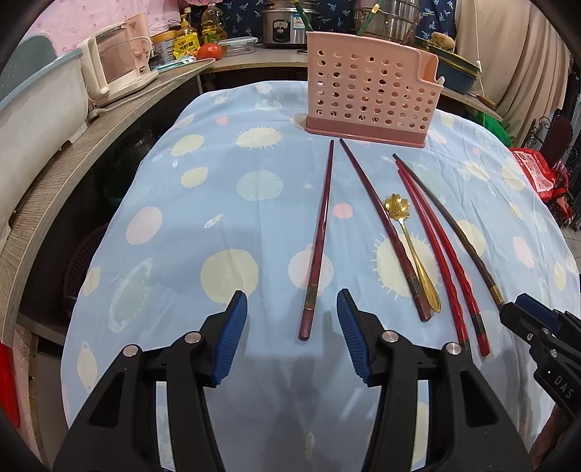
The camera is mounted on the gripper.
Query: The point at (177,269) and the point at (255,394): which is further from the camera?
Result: the point at (177,269)
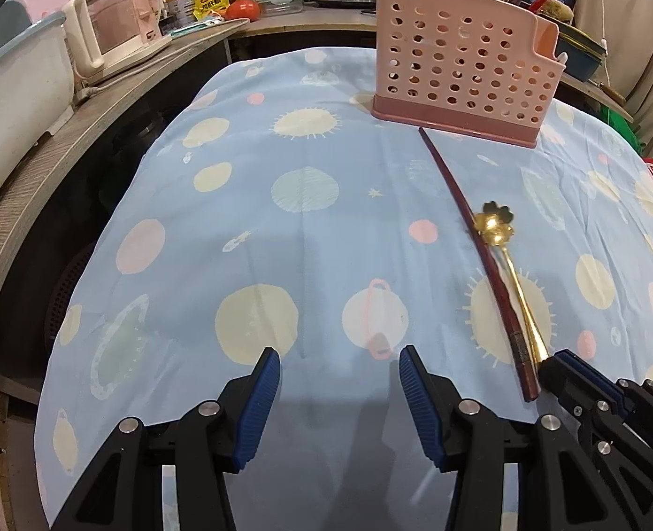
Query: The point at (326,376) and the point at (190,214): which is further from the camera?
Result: the point at (190,214)
